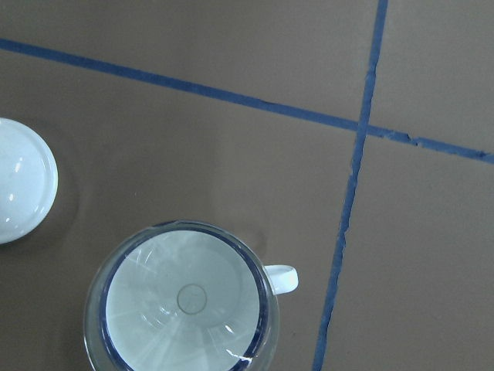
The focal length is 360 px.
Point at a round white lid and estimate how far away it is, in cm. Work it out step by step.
Position in the image: (28, 166)
Endpoints: (28, 127), (28, 232)
Apparent size = 232 − 127 = 105 px
Actual size ≈ 9.2 cm
Depth = focal length × actual size / apparent size = 360 × 9.2 / 105 = 31.5 cm
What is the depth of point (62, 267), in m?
0.321
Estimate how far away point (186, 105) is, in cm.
34.0
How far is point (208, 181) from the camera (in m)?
0.337
